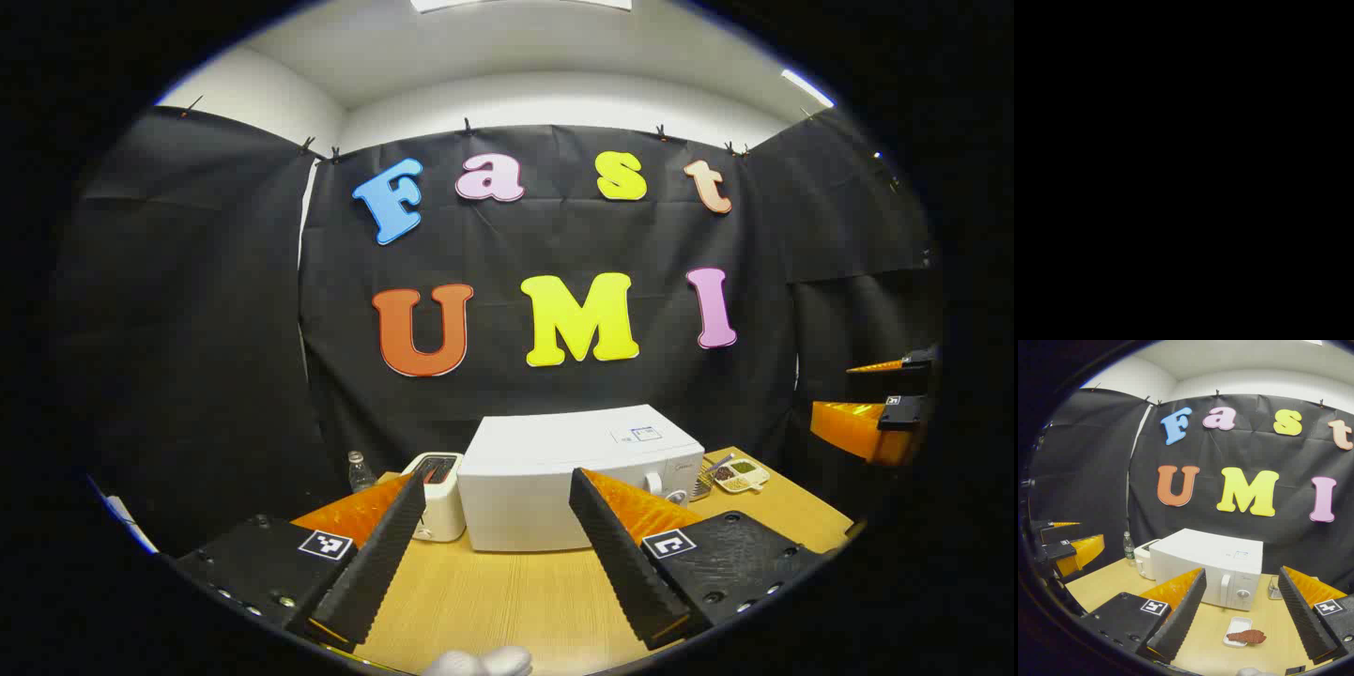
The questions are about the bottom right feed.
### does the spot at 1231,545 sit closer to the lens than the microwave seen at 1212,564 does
no

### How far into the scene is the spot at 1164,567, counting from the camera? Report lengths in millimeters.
518 millimeters

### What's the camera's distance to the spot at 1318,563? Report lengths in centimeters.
59.1 centimeters

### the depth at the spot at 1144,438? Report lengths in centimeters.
96.4 centimeters

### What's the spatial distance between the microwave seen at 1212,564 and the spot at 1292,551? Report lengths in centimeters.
61.7 centimeters

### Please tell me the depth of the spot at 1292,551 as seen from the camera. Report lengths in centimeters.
68.8 centimeters

